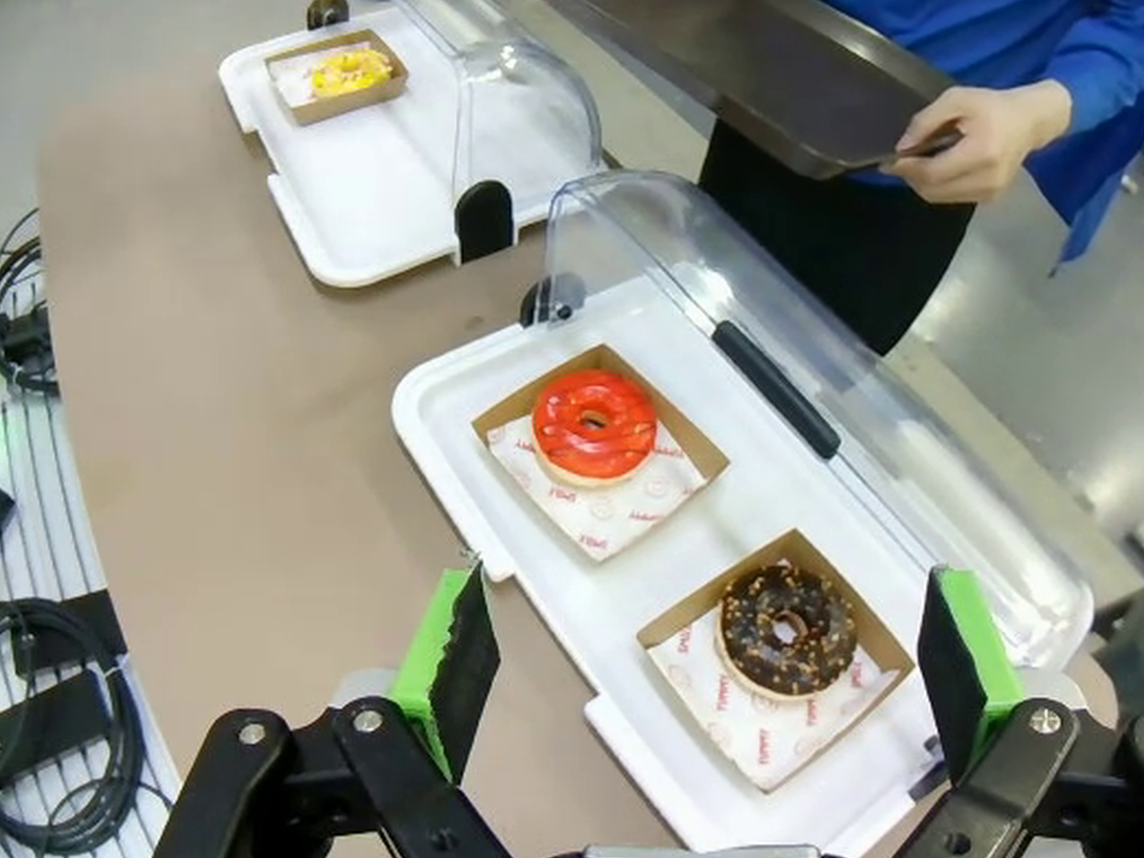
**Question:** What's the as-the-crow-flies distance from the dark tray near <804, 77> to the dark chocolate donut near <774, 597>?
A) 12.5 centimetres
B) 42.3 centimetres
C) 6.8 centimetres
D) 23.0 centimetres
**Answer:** B

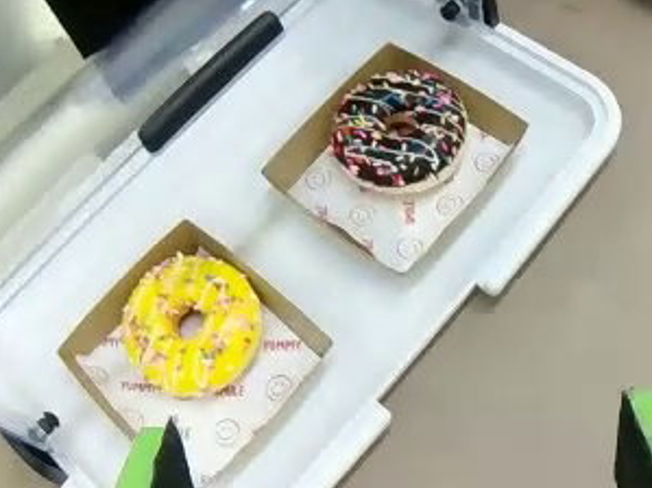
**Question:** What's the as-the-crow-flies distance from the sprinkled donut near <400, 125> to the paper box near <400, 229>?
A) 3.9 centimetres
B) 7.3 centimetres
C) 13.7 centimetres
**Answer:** B

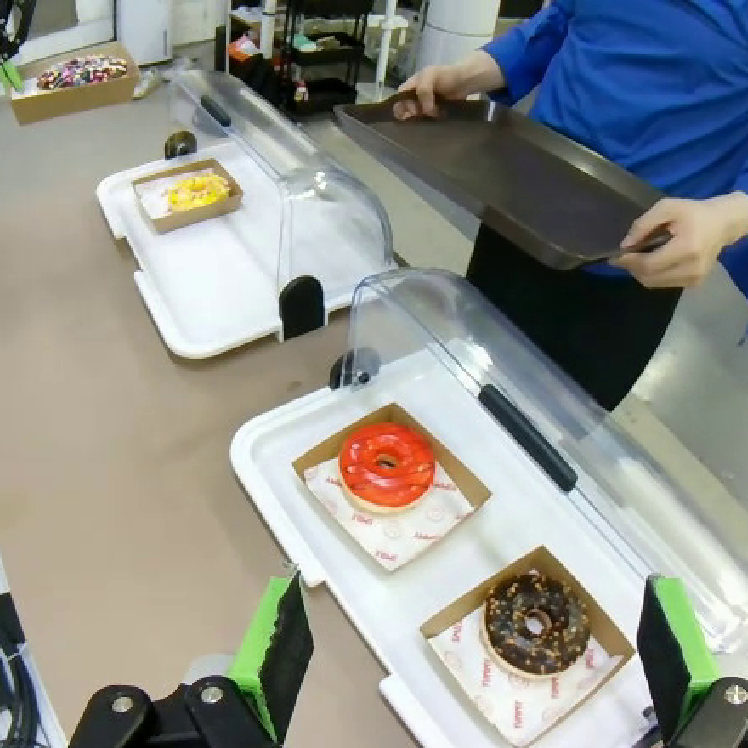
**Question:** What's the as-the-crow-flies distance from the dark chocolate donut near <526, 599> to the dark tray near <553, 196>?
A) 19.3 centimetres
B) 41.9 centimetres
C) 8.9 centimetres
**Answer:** B

